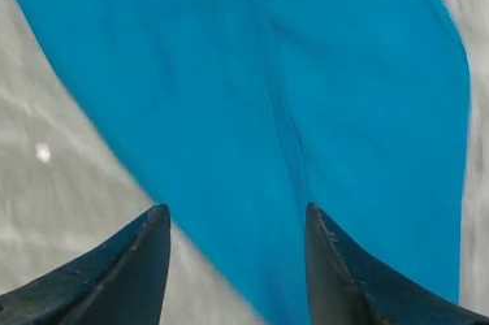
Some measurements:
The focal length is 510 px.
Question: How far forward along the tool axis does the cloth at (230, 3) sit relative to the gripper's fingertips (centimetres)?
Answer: 14.0 cm from the fingertips.

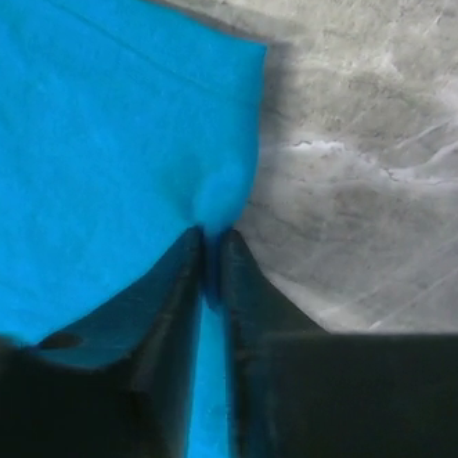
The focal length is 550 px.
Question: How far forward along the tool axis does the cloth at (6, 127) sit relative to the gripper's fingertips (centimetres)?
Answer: 2.8 cm from the fingertips.

